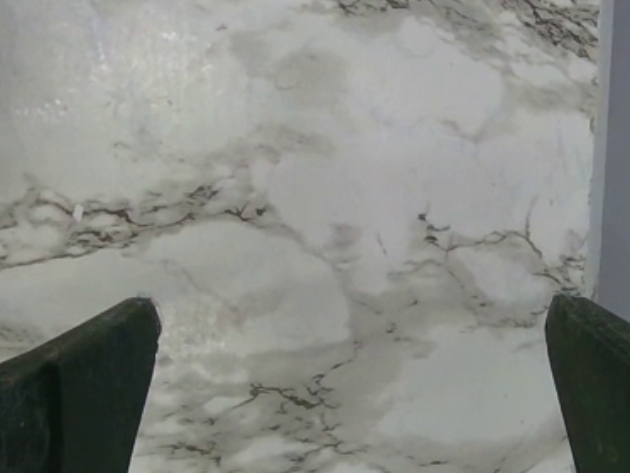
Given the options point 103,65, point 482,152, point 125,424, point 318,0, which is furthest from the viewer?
point 482,152

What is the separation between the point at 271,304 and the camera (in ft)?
0.812

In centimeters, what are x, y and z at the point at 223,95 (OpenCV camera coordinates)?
(-3.1, -4.8, 23.2)

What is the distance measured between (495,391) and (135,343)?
0.195m

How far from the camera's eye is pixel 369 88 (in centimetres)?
24.9

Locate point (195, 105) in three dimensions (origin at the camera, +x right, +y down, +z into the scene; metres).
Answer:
(-0.040, -0.044, 0.229)

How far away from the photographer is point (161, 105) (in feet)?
0.739

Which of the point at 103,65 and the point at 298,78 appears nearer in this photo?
the point at 103,65

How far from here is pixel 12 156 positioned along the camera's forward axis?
0.697ft

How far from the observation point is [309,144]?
24.4 cm

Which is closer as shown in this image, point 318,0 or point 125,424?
point 125,424

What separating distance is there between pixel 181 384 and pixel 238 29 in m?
0.125

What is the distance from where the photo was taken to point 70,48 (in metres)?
0.214

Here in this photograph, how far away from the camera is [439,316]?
0.274 metres

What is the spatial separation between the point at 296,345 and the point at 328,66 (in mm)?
104

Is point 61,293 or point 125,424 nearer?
point 125,424

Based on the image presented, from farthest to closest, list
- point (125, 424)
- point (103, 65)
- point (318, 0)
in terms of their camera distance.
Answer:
point (318, 0), point (103, 65), point (125, 424)

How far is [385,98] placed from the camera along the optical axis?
25.2 centimetres

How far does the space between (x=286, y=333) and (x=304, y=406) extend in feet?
0.100

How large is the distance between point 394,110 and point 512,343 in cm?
11.7

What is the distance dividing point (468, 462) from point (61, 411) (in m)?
0.223

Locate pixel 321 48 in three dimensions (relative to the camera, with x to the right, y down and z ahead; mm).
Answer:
(3, -68, 241)

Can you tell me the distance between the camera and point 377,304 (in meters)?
0.263
